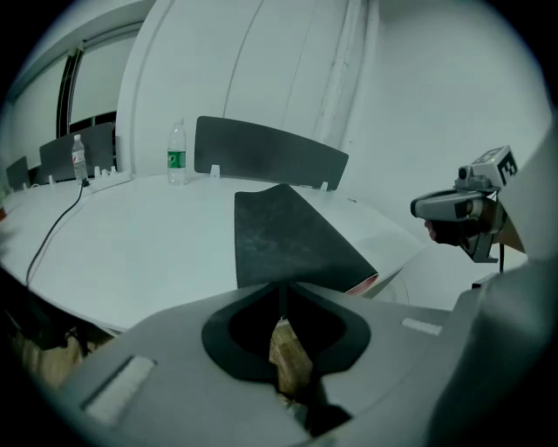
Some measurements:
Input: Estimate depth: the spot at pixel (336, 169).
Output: 71.1cm
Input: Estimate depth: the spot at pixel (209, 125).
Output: 40.5cm
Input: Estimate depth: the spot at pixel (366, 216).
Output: 56.8cm
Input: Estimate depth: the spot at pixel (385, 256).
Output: 30.3cm
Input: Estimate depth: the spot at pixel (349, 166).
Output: 83.8cm
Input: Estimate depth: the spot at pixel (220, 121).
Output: 41.1cm
